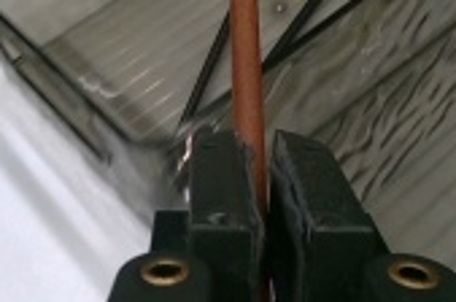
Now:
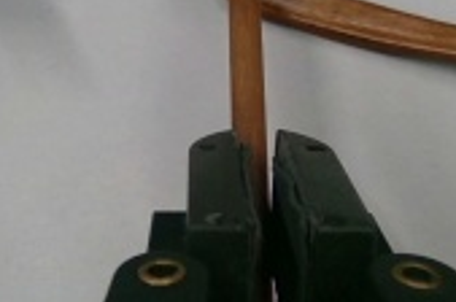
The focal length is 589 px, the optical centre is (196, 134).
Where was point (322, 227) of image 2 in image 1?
on the gripper
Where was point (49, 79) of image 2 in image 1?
out of view
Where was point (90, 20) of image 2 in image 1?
out of view
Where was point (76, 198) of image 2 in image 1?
out of view
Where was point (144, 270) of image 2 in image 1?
on the gripper
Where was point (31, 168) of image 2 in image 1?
out of view
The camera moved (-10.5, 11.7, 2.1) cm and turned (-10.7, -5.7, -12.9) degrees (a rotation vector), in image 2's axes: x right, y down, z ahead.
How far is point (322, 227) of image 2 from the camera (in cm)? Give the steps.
Match in image 1: it moves with the camera, so can't triangulate
Estimated depth ~ 7.0 cm
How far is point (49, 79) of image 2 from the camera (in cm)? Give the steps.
Match in image 1: out of view, so can't triangulate
Estimated depth ~ 18.2 cm
